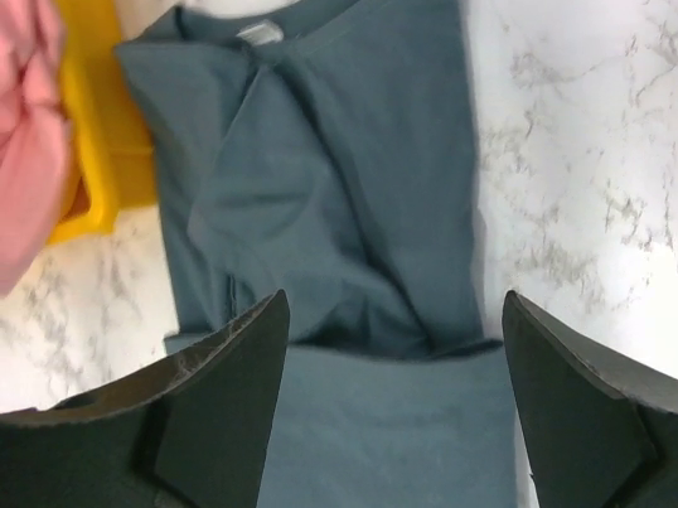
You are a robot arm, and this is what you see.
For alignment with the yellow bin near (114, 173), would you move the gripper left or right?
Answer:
Left.
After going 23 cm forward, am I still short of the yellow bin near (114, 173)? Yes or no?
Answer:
No.
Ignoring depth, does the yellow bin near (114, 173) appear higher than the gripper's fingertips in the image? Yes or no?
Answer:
Yes.
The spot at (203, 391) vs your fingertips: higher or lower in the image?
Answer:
Lower.
